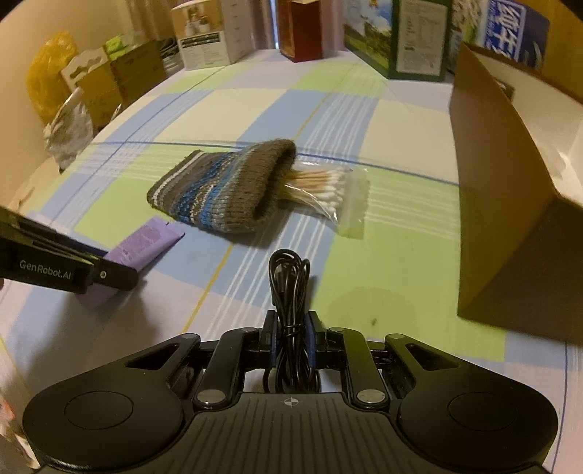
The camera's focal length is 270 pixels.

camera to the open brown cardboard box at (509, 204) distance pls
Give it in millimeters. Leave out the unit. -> 108
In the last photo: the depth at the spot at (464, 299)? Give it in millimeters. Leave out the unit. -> 154
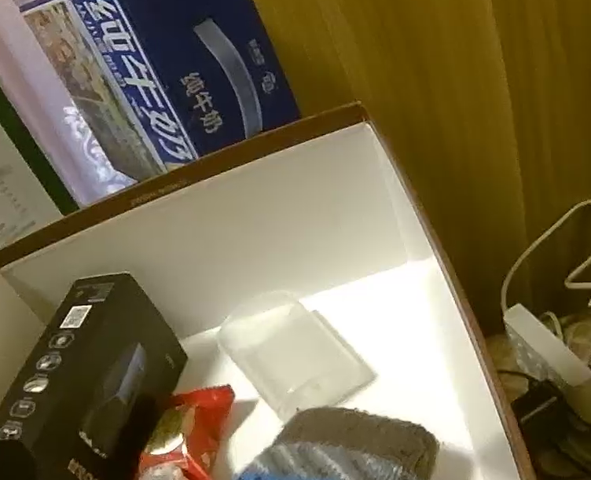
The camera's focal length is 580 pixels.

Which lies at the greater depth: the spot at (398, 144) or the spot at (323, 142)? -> spot at (398, 144)
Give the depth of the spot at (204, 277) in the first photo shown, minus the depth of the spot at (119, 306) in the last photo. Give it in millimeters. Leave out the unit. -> -113
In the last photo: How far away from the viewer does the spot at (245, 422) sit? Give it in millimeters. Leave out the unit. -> 311
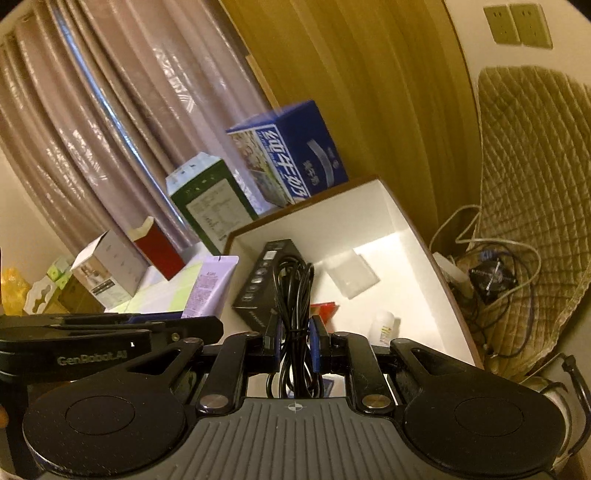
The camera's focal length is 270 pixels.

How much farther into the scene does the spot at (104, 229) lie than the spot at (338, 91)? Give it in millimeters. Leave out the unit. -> 940
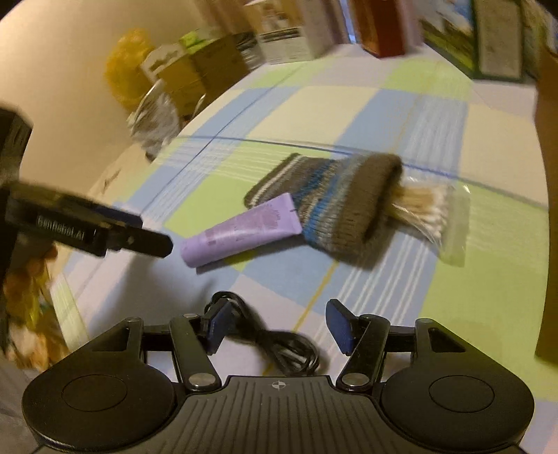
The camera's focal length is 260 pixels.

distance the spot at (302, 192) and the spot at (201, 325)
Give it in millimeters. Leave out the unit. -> 165
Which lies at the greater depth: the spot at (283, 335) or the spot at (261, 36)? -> spot at (261, 36)
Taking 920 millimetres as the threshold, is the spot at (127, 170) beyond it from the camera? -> yes
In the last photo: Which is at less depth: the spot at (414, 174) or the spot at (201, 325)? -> spot at (201, 325)
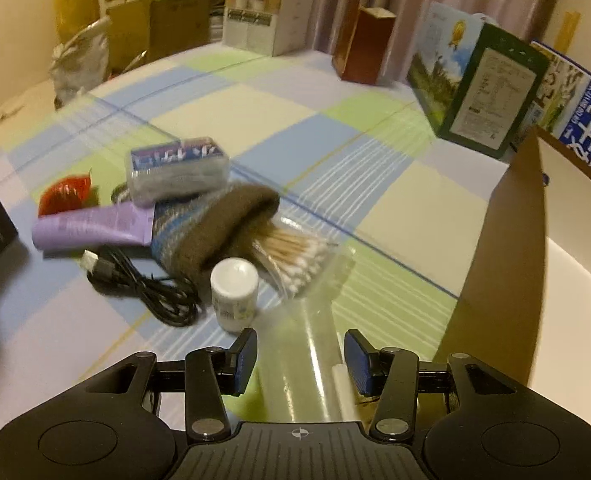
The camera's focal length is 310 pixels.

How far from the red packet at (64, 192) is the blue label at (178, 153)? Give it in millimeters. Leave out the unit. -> 111
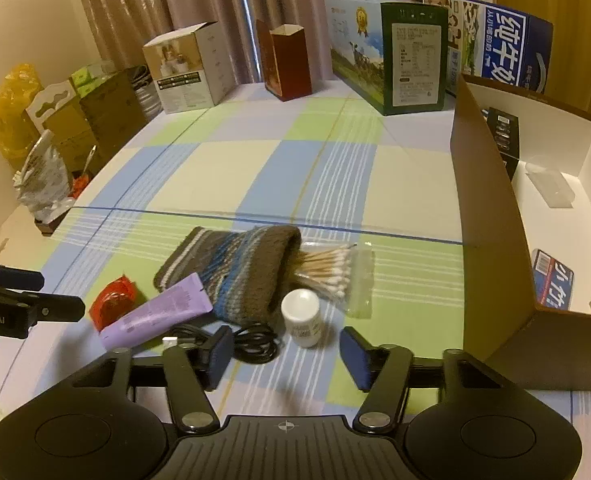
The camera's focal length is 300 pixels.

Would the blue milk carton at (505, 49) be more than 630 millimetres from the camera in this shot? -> no
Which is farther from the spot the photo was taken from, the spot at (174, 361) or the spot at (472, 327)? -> spot at (472, 327)
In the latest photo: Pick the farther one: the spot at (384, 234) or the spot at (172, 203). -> spot at (172, 203)
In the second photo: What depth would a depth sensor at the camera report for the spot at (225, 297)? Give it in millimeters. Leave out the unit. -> 364
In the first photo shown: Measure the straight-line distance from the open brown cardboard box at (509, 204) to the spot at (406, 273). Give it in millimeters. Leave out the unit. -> 92
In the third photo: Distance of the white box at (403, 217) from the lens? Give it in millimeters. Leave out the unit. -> 296
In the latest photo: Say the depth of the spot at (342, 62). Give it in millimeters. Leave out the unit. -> 559
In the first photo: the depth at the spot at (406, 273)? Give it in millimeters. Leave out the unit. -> 184
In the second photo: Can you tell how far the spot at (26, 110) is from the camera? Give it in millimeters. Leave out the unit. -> 1305
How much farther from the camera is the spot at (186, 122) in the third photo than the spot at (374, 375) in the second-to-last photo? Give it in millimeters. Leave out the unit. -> 1146
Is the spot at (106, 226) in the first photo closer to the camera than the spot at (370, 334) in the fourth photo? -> no
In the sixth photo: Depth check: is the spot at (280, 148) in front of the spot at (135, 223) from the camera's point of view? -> no
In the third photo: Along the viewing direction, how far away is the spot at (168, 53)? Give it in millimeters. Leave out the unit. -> 990
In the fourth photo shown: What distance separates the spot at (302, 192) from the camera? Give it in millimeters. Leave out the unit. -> 232
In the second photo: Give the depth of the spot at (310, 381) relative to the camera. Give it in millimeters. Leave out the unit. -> 311
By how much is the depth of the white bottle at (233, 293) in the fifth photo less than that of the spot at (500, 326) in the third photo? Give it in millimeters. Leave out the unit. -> 344
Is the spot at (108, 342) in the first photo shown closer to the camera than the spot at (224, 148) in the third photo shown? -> yes
